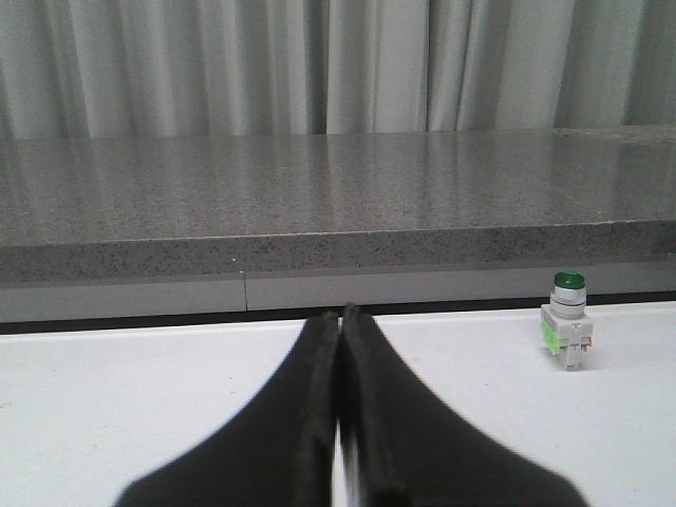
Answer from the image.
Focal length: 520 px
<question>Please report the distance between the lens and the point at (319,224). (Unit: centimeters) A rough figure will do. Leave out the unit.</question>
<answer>54</answer>
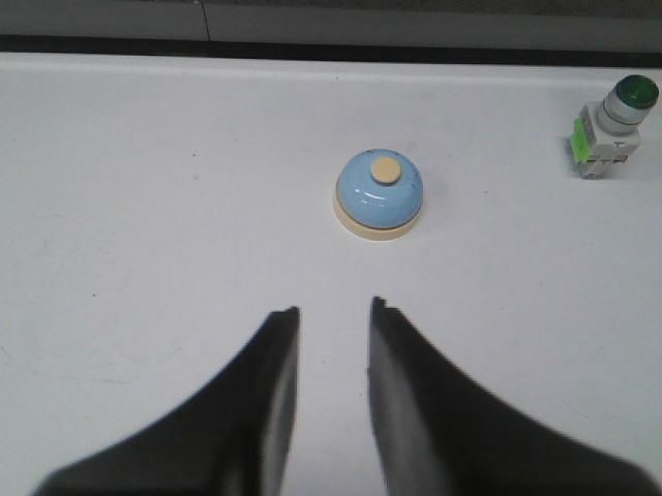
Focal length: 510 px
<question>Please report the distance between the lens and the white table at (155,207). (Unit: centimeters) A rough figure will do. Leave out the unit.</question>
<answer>35</answer>
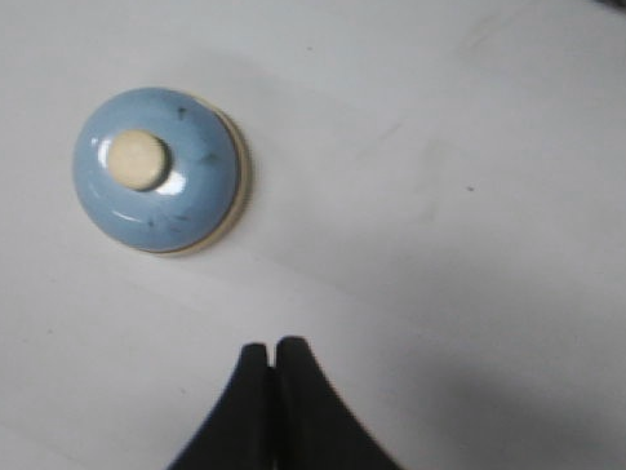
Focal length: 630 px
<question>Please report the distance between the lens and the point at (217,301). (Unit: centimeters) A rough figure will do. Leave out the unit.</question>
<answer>25</answer>
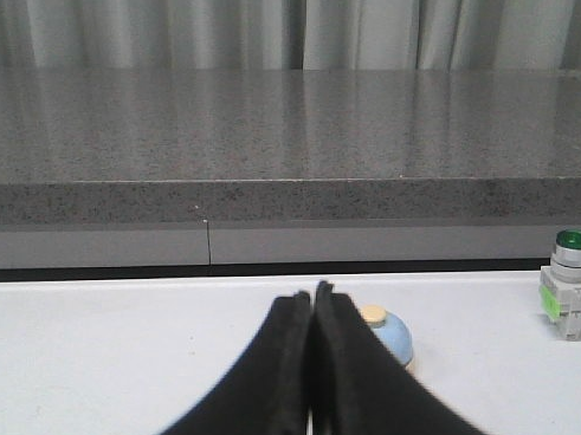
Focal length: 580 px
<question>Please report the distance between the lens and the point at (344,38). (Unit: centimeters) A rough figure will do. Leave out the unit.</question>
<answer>109</answer>
